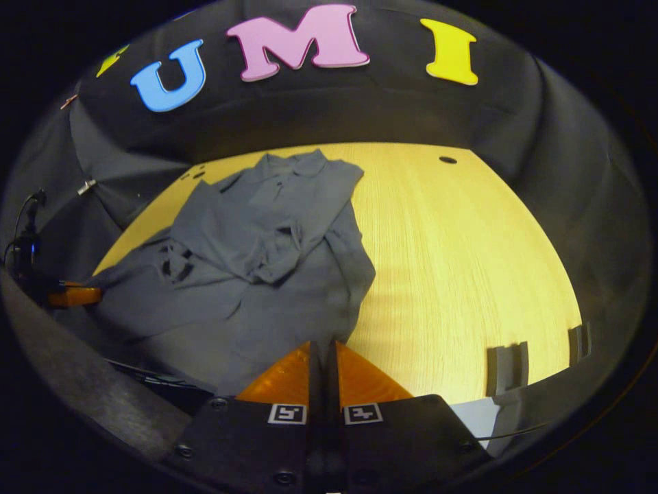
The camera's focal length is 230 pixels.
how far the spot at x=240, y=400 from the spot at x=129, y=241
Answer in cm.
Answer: 64.1 centimeters
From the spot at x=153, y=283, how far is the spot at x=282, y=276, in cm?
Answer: 22.8 centimeters
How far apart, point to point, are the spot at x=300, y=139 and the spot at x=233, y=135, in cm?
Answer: 24.0 centimeters
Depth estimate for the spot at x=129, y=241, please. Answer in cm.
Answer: 42.9 centimeters
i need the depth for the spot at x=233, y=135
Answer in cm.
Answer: 62.9 centimeters
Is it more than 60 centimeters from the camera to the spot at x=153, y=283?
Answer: no
